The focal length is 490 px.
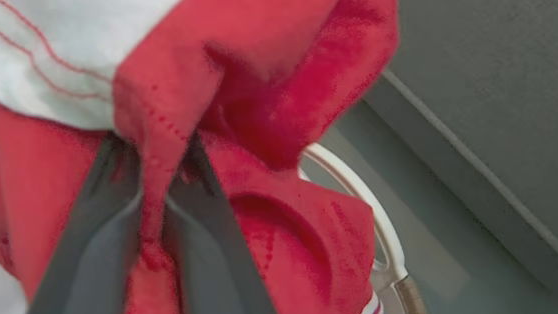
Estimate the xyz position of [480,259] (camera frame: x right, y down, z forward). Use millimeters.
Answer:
(201, 105, 583)

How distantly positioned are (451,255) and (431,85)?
20.5 centimetres

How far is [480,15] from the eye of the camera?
40.3 centimetres

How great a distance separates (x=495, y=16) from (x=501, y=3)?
10 millimetres

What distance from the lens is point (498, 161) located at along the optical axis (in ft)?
1.479

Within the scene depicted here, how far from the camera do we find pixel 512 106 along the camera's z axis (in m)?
0.419

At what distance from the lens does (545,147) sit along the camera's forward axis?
16.40 inches

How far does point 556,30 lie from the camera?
14.82 inches

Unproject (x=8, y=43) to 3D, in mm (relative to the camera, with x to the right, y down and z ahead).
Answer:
(-57, -25, 94)

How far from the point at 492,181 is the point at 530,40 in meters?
0.124

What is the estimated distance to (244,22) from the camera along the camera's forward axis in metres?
0.094

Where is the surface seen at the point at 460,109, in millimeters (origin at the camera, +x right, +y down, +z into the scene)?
(143, -40, 451)

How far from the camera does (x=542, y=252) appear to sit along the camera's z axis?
18.58 inches

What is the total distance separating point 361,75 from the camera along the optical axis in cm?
12.0

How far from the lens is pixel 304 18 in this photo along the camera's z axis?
0.330 feet
